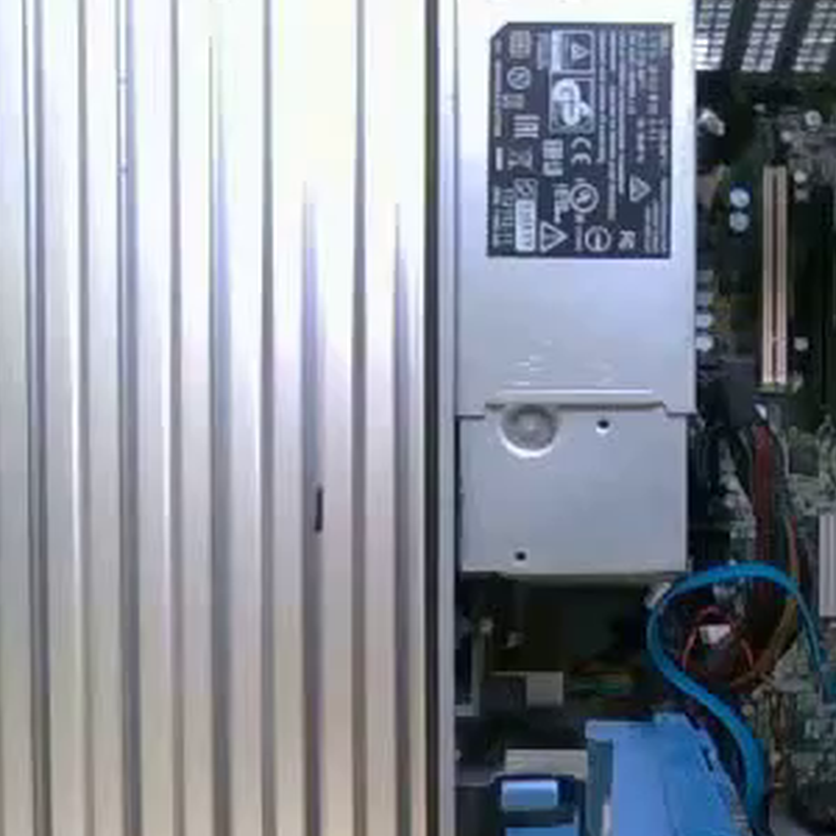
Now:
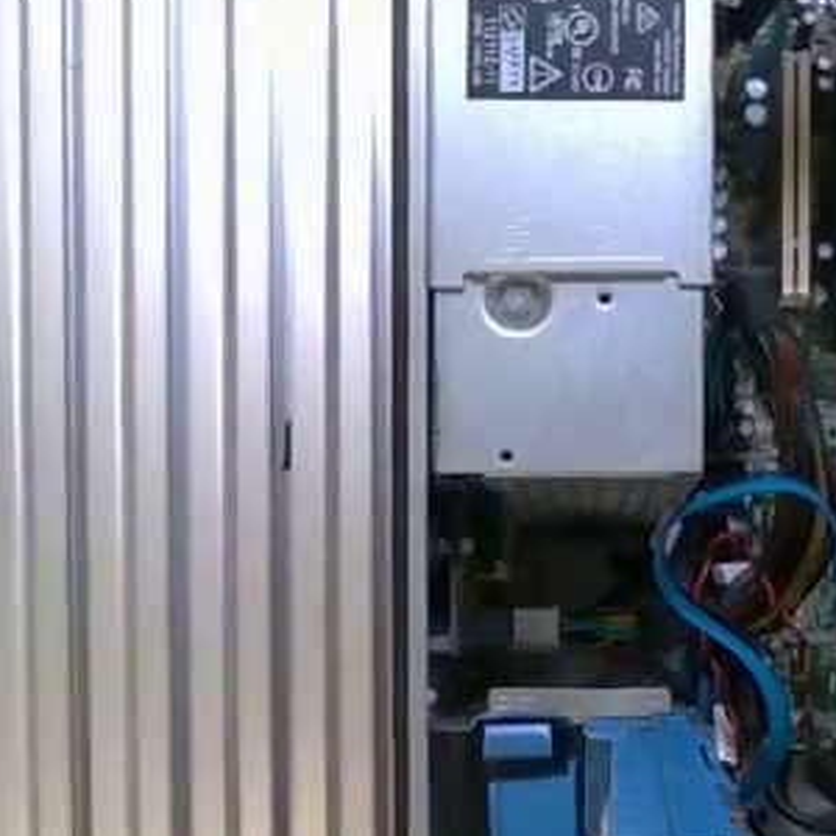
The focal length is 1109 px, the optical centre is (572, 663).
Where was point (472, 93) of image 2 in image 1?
[491, 252]
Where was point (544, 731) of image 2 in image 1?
[553, 787]
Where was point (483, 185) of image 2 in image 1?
[500, 329]
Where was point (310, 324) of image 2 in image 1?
[339, 407]
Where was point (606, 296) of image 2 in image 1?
[604, 423]
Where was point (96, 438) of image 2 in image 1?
[147, 506]
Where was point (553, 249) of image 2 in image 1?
[560, 383]
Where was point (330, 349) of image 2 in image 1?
[357, 426]
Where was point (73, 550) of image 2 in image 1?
[126, 605]
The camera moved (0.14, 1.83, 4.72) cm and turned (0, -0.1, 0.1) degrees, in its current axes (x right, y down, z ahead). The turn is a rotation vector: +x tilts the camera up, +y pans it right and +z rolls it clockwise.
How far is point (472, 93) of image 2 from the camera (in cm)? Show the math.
Match in image 1: (491, 252)
Lens distortion: small
Corrected for the turn = (491, 252) rotated by (0, 0.1, -0.1) degrees = (492, 252)
Shift in y = 252 - 93 = 159 px
Pixels from centre = 252 - 663 = -411 px
Depth = (focal length · move down - pixels from centre · move ahead) / shift = (1109 · 1.83 - (-411) · 4.72) / 159 = (2029.47 - (-1939.92)) / 159 = 3969.39 / 159 = 25.0 cm
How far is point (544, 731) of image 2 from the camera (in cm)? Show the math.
Match in image 1: (553, 787)
Lens distortion: small
Corrected for the turn = (553, 787) rotated by (0, 0.1, -0.1) degrees = (555, 787)
Shift in y = 787 - 731 = 56 px
Pixels from centre = 787 - 663 = 124 px
Depth = (focal length · move down - pixels from centre · move ahead) / shift = (1109 · 1.83 - 124 · 4.72) / 56 = (2029.47 - 585.28) / 56 = 1444.19 / 56 = 25.8 cm
